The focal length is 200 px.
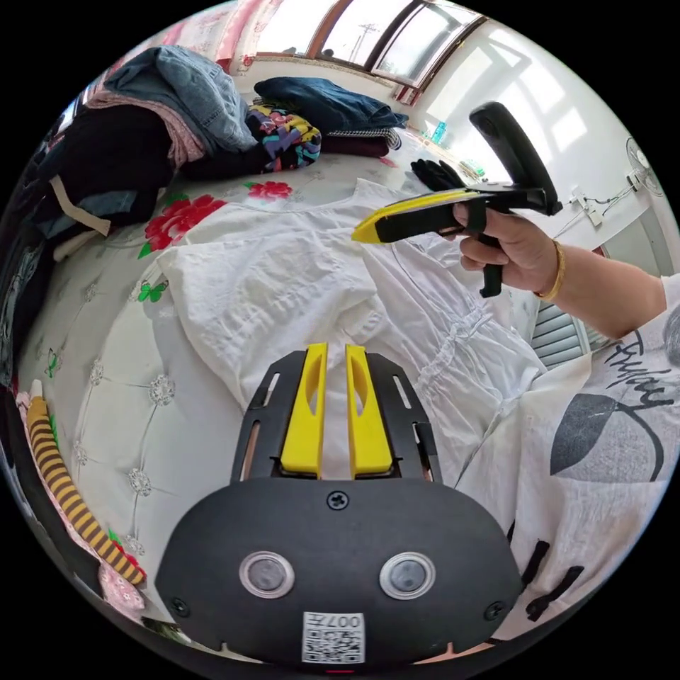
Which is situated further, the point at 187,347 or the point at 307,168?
the point at 307,168

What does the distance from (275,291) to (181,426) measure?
16.0cm

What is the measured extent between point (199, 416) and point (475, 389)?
1.094ft

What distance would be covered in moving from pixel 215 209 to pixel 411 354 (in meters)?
0.35

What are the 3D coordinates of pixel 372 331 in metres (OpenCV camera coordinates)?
(0.034, -0.017, 0.210)

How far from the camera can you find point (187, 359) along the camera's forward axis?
0.16 metres

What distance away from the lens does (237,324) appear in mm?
165

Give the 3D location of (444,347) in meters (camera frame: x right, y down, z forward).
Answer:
(0.135, 0.001, 0.241)

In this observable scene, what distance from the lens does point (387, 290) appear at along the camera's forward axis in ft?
0.77

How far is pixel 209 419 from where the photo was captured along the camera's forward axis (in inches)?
6.08

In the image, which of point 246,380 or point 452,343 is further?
point 452,343

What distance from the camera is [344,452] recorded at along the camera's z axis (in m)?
0.18

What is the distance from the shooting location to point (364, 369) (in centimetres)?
10.1

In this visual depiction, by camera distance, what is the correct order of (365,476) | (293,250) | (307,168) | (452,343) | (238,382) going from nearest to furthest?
1. (365,476)
2. (238,382)
3. (293,250)
4. (452,343)
5. (307,168)

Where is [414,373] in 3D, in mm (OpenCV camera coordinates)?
(84, 31, 217)

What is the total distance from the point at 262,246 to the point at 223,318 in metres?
0.09

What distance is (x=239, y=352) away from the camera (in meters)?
0.16

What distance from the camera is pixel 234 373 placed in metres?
0.15

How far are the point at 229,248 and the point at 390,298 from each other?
20.3cm

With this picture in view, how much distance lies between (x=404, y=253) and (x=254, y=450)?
29.2cm

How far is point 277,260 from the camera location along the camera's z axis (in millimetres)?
189

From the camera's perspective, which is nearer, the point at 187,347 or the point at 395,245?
the point at 187,347

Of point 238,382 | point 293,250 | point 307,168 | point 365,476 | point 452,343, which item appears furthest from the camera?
point 307,168
